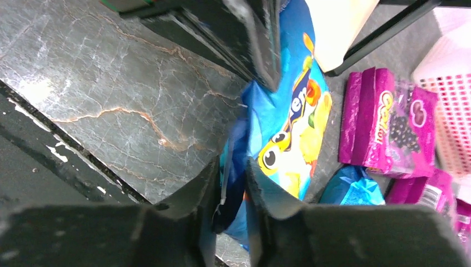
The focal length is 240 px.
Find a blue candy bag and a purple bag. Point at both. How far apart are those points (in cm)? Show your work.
Blue candy bag: pixel (352, 189), depth ≈ 29.0 cm
Purple bag: pixel (388, 119), depth ≈ 31.7 cm
Gap in the image plane ≈ 10.6 cm
Depth gap = 31.7 - 29.0 = 2.7 cm
Distance = sqrt(gap in the image plane^2 + depth gap^2) = sqrt(10.6^2 + 2.7^2) = 10.9 cm
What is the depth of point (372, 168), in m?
0.307
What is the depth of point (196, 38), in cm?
10.3
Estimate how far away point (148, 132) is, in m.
0.198
